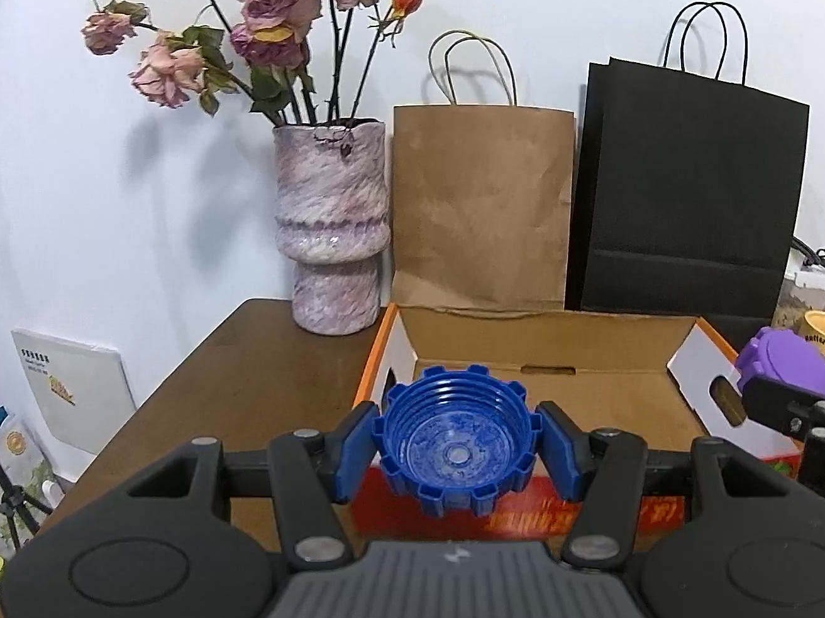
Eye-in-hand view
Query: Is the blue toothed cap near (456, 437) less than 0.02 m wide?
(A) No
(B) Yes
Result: A
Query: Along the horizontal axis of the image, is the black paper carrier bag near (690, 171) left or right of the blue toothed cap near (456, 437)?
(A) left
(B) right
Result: B
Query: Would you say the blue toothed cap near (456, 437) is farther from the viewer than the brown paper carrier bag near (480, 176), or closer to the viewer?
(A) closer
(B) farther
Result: A
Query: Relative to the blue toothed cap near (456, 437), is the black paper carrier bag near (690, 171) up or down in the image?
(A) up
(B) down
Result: A
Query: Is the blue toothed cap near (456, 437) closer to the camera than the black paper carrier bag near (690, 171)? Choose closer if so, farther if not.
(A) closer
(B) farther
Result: A
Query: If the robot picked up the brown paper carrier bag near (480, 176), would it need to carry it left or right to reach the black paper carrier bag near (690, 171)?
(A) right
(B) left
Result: A
